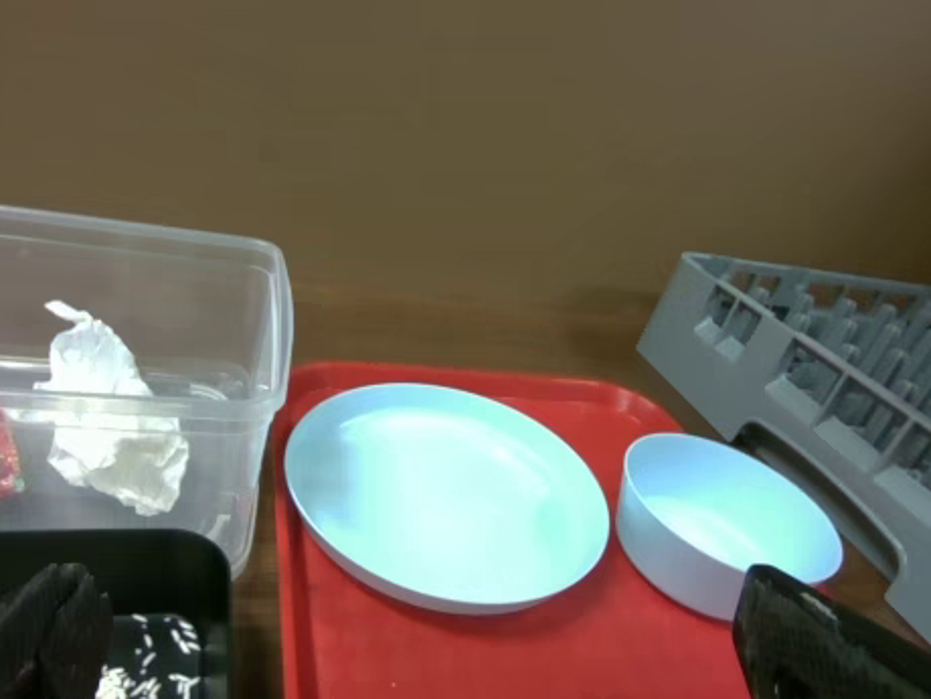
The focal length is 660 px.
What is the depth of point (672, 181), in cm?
64.6
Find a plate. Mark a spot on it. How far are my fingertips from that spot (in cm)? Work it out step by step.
Where the fingertips would meet: pixel (416, 599), depth ≈ 9.5 cm
Plate: pixel (450, 499), depth ≈ 38.4 cm
Forward = object depth - fingertip depth = 38.4 - 9.5 = 28.9 cm
Right of the fingertips ≈ 1.7 cm
Down from the fingertips ≈ 4.4 cm
Straight-line distance = sqrt(forward^2 + right^2 + down^2) = sqrt(28.9^2 + 1.7^2 + 4.4^2) = 29.3 cm
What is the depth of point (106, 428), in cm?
24.9
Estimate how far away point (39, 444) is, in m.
0.252
